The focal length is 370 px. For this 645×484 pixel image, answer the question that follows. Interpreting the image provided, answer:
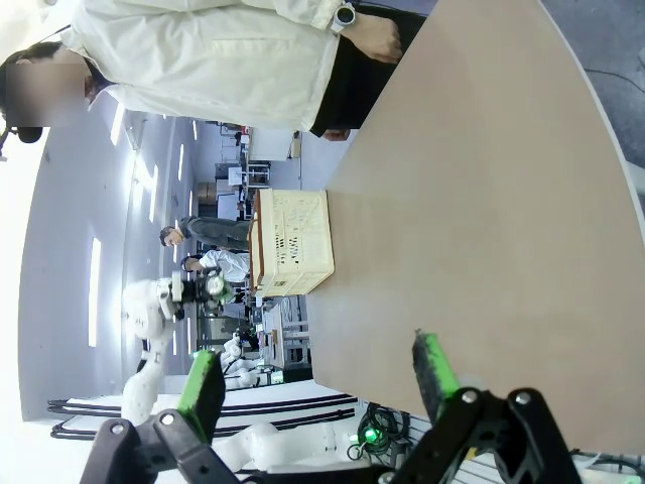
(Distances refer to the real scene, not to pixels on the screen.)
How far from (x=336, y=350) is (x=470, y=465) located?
1.672ft

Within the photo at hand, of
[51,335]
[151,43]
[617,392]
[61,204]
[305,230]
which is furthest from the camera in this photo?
[61,204]

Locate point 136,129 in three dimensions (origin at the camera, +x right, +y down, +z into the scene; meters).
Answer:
(-2.453, -1.574, 4.197)

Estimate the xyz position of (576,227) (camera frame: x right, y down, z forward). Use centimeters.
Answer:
(23.9, -2.0, 28.2)

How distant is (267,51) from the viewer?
66.4cm

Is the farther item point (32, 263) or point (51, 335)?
point (51, 335)

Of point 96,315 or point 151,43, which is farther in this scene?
point 96,315

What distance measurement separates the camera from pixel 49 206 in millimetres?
2156

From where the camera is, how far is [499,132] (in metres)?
0.381

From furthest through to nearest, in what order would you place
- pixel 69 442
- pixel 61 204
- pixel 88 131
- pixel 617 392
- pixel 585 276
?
pixel 88 131 → pixel 61 204 → pixel 69 442 → pixel 585 276 → pixel 617 392

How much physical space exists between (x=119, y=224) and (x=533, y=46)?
4.380m

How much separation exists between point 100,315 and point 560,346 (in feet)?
12.357

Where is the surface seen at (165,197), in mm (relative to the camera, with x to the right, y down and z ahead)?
(-2401, -792, 5196)

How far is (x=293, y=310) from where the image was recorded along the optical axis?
425.2cm

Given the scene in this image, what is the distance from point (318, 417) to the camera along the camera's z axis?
1709mm

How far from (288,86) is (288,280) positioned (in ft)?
1.794

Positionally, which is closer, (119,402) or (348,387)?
(348,387)

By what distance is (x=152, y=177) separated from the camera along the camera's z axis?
4977mm

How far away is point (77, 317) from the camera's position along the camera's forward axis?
2.564 m

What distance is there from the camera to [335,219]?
1011 mm

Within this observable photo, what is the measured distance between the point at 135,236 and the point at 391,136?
4591 millimetres

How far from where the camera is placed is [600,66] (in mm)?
861

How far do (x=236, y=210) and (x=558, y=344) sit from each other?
5121 mm
